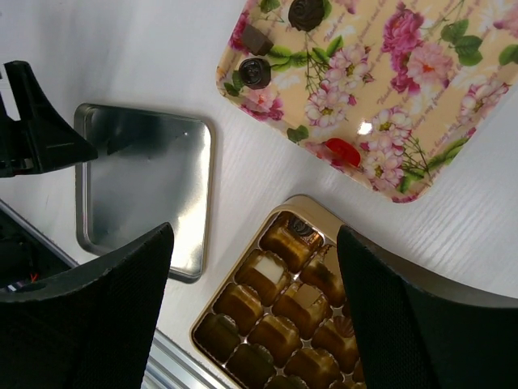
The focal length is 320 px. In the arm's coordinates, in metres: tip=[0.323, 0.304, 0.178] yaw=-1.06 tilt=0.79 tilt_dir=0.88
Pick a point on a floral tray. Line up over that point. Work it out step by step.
Floral tray: at (396, 79)
Where the gripper would land: (316, 190)
Gap right in the image ≈ 0.064 m
Gap up in the image ≈ 0.095 m
Image right, in the arm's axes = (cos(yaw), sin(yaw)) = (cos(-1.06), sin(-1.06)) = (0.489, -0.872)
Image up, in the arm's axes = (-sin(yaw), cos(yaw)) = (0.872, 0.489)
Move = gap right · image right + gap up · image up = 0.064 · (0.489, -0.872) + 0.095 · (0.872, 0.489) = (0.114, -0.009) m
Goal = tip + move = (0.323, 0.304) + (0.114, -0.009) = (0.437, 0.295) m
Length of the move = √(0.114² + (-0.009)²) = 0.114 m
Lined up to begin with (within 0.02 m)? 0.114 ≥ 0.02, so no
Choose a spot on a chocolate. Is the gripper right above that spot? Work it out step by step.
Chocolate: at (306, 12)
Where the gripper would land: (316, 190)
Gap right in the image ≈ -0.009 m
Gap up in the image ≈ 0.150 m
Image right, in the arm's axes = (cos(yaw), sin(yaw)) = (cos(-1.06), sin(-1.06)) = (0.489, -0.872)
Image up, in the arm's axes = (-sin(yaw), cos(yaw)) = (0.872, 0.489)
Move = gap right · image right + gap up · image up = -0.009 · (0.489, -0.872) + 0.150 · (0.872, 0.489) = (0.126, 0.081) m
Goal = tip + move = (0.323, 0.304) + (0.126, 0.081) = (0.449, 0.385) m
Length of the move = √(0.126² + 0.081²) = 0.150 m
Lined up (within 0.02 m)? 0.150 ≥ 0.02, so no
